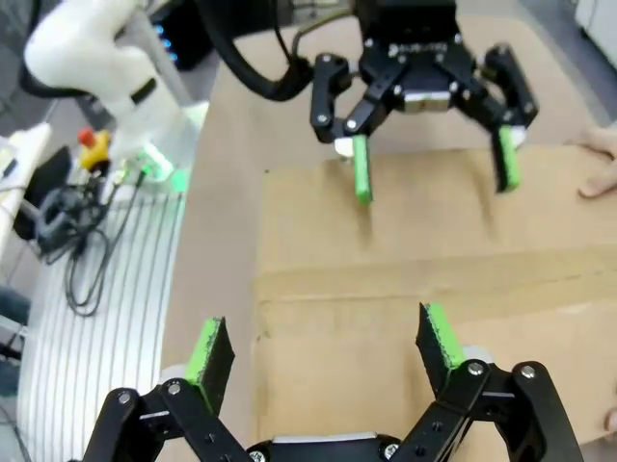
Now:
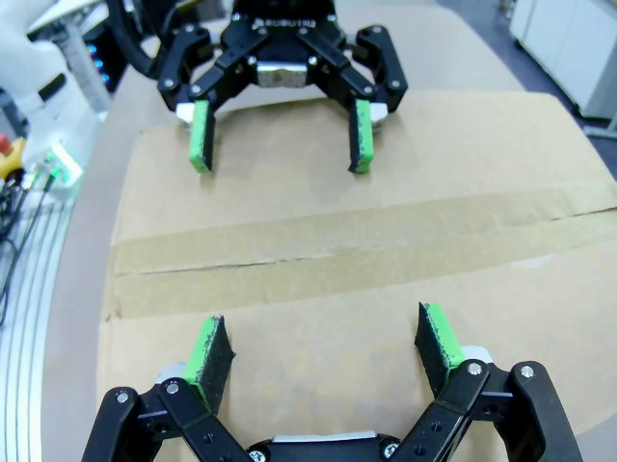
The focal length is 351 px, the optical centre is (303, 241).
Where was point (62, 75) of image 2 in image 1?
[152, 79]
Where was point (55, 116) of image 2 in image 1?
[145, 118]
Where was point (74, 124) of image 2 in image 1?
[165, 124]
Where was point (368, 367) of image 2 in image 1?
hidden
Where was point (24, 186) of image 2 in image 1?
[114, 180]
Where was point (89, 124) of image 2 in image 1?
[179, 124]
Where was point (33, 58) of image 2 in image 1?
[125, 65]
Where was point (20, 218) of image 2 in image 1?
[109, 209]
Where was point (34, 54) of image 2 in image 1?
[126, 61]
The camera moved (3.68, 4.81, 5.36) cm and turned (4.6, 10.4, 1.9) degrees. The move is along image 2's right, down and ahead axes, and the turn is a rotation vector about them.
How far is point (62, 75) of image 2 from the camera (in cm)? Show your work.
Match in image 1: (152, 79)
Lens distortion: too large to triangulate
Depth ≈ 44.9 cm
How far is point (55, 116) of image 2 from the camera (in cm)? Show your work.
Match in image 1: (145, 118)
Lens distortion: too large to triangulate
Depth ≈ 49.0 cm
